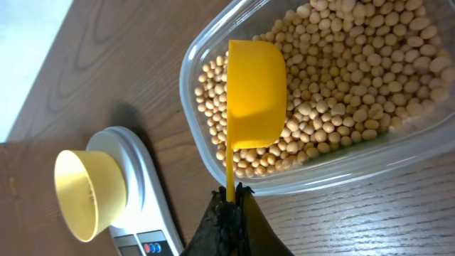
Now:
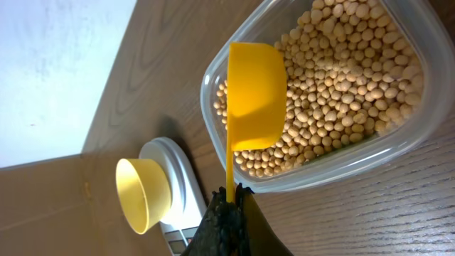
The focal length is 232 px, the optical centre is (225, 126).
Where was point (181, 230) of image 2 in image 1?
[136, 234]
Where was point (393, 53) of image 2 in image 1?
[420, 42]
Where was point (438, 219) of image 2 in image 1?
[428, 223]
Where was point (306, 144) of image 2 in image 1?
[307, 140]
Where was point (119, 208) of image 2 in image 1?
[55, 208]
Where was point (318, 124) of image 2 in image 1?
[324, 118]
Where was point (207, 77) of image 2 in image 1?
[190, 53]
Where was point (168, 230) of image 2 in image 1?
[119, 234]
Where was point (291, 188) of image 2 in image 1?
[293, 191]
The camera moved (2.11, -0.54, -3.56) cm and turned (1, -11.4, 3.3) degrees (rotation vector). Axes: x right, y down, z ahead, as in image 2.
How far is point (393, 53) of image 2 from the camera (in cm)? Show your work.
Same point in image 1: (420, 42)
Lens distortion: small
Corrected for the turn = (420, 42) rotated by (-1, 11.4, -3.3) degrees = (507, 13)
Shift in x = 507 − 393 = 114 px
Pixels from centre = 507 − 225 = 282 px
Depth = (focal length × move right − pixels from centre × move ahead) ÷ shift = (232 × 2.11 − 282 × (-3.56)) ÷ 114 = (489.52 − (-1003.92)) ÷ 114 = 1493.44 ÷ 114 = 13.1 cm
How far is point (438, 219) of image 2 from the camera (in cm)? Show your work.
Same point in image 1: (428, 223)
Lens distortion: small
Corrected for the turn = (428, 223) rotated by (-1, 11.4, -3.3) degrees = (538, 236)
Shift in x = 538 − 438 = 100 px
Pixels from centre = 538 − 225 = 313 px
Depth = (focal length × move right − pixels from centre × move ahead) ÷ shift = (232 × 2.11 − 313 × (-3.56)) ÷ 100 = (489.52 − (-1114.28)) ÷ 100 = 1603.8 ÷ 100 = 16.0 cm
